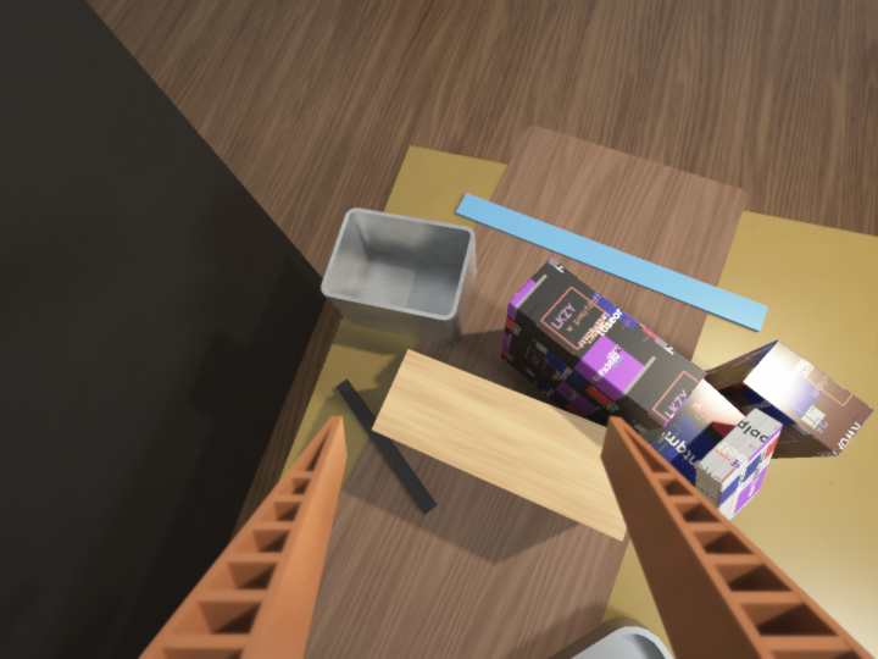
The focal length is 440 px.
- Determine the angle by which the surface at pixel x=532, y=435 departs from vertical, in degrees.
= 90
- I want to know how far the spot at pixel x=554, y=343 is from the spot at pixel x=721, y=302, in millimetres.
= 226
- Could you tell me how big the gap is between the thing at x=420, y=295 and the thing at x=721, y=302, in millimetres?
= 47
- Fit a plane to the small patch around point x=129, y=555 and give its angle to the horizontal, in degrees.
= 90
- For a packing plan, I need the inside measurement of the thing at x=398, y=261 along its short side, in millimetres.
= 76
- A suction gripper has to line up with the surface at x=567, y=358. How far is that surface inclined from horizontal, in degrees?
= 89
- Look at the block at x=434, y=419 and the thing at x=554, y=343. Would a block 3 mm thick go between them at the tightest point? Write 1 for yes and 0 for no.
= 1
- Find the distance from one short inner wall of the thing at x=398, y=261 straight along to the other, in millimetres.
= 106
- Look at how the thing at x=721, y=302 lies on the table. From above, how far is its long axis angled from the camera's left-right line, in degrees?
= 27
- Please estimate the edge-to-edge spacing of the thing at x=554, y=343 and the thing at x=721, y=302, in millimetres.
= 79
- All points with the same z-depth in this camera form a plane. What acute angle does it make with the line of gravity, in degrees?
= 72
